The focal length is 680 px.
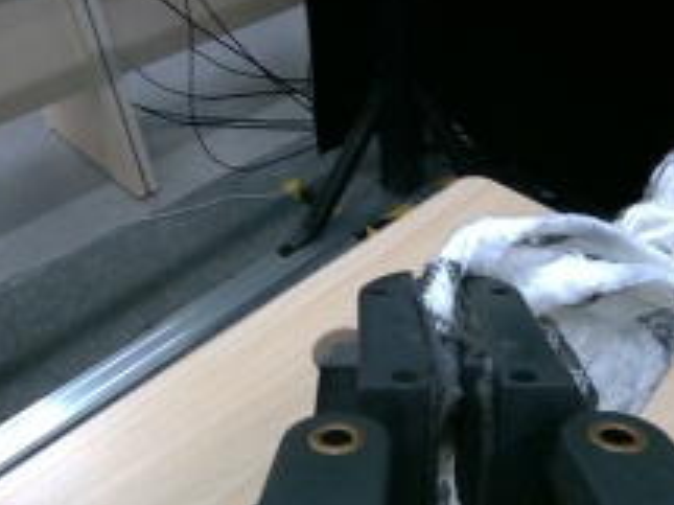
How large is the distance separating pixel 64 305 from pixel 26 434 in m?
0.332

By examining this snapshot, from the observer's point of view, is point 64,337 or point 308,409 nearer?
point 308,409

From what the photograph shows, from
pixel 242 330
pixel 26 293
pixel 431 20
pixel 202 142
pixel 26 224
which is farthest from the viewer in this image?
pixel 202 142

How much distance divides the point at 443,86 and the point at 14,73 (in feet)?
2.906

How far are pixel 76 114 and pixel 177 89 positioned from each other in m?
0.397

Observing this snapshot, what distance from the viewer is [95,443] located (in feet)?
1.548

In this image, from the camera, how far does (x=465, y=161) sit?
1505 mm

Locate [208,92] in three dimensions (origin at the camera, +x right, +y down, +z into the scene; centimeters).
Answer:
(-38.5, -48.3, 211.2)

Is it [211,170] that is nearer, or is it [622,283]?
[622,283]

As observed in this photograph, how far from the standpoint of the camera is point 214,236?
161.5 cm

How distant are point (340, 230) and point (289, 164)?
1.049 ft

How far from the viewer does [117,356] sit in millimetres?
1350

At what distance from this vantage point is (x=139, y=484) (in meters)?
0.444

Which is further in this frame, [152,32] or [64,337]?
[152,32]

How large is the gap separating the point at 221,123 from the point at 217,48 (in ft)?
1.193

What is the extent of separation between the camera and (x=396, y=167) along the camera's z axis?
1593mm

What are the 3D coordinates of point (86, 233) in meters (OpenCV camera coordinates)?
(-0.595, -0.044, 1.665)

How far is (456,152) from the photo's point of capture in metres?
1.497

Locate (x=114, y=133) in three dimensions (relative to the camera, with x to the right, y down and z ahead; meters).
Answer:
(-0.528, -0.283, 1.670)

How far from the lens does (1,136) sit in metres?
2.040

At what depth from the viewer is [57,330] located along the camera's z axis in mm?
1433

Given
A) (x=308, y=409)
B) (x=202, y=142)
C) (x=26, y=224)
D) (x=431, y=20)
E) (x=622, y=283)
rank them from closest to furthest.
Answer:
(x=622, y=283) < (x=308, y=409) < (x=431, y=20) < (x=26, y=224) < (x=202, y=142)

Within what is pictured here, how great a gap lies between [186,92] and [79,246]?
2.267 feet
